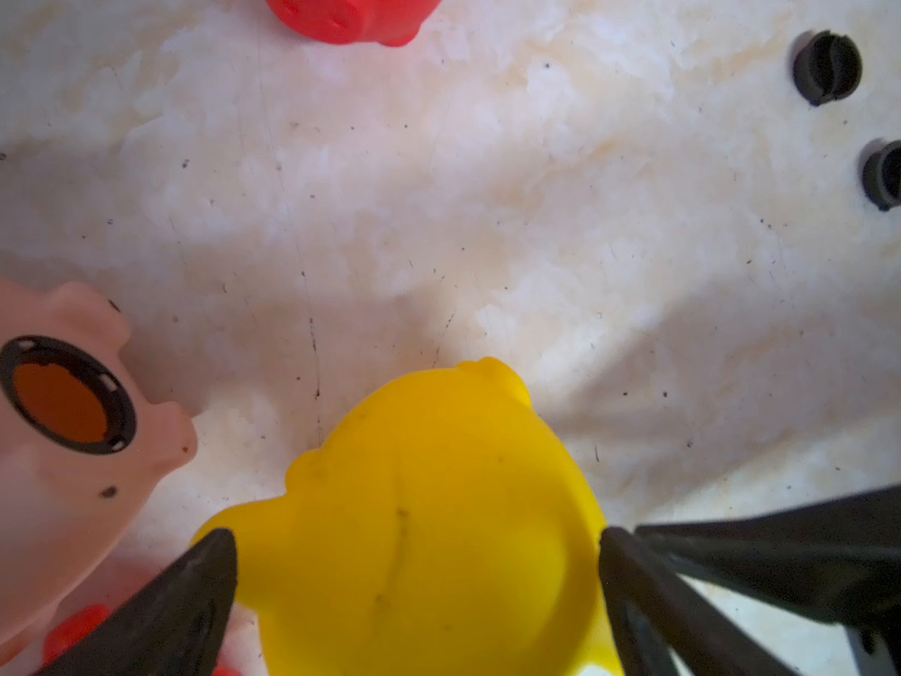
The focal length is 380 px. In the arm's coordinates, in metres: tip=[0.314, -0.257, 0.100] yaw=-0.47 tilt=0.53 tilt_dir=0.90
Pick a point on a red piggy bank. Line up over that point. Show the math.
Red piggy bank: pixel (339, 22)
Going straight down, the gripper lands at: (393, 455)
Offset right in the image ≈ -0.023 m
Offset up in the image ≈ 0.158 m
Image right, in the arm's axes = (cos(yaw), sin(yaw)) = (cos(-0.47), sin(-0.47)) = (0.892, -0.453)
Image up, in the arm's axes = (-sin(yaw), cos(yaw)) = (0.453, 0.892)
Move = offset right × image right + offset up × image up = -0.023 × (0.892, -0.453) + 0.158 × (0.453, 0.892) = (0.051, 0.151) m
Target = tip + move = (0.314, -0.257) + (0.051, 0.151) = (0.365, -0.106) m
Length of the move = √(0.051² + 0.151²) = 0.159 m
Lined up already (within 0.02 m)? 0.159 ≥ 0.02, so no
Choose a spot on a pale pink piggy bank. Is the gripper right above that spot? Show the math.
Pale pink piggy bank: pixel (23, 449)
Going straight down, the gripper lands at: (393, 455)
Offset right in the image ≈ -0.098 m
Offset up in the image ≈ 0.023 m
Image right, in the arm's axes = (cos(yaw), sin(yaw)) = (cos(-0.47), sin(-0.47)) = (0.892, -0.453)
Image up, in the arm's axes = (-sin(yaw), cos(yaw)) = (0.453, 0.892)
Move = offset right × image right + offset up × image up = -0.098 × (0.892, -0.453) + 0.023 × (0.453, 0.892) = (-0.077, 0.065) m
Target = tip + move = (0.314, -0.257) + (-0.077, 0.065) = (0.237, -0.192) m
Length of the move = √((-0.077)² + 0.065²) = 0.101 m
Lined up (within 0.02 m)? 0.101 ≥ 0.02, so no
